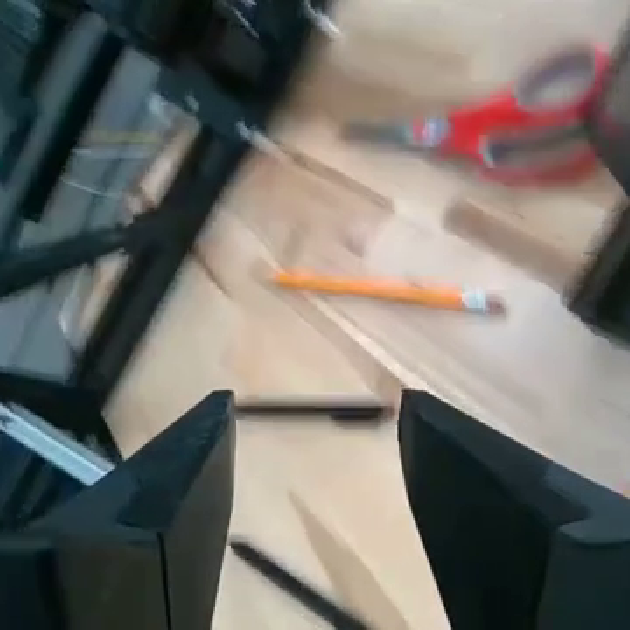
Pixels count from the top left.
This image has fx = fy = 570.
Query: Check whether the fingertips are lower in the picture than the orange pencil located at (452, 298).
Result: yes
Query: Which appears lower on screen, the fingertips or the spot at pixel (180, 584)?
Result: the spot at pixel (180, 584)
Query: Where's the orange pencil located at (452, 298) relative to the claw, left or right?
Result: right
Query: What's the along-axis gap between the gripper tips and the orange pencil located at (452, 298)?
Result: 0.209 m
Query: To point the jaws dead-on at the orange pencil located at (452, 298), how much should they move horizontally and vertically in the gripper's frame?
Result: right: 0.093 m, then down: 0.048 m
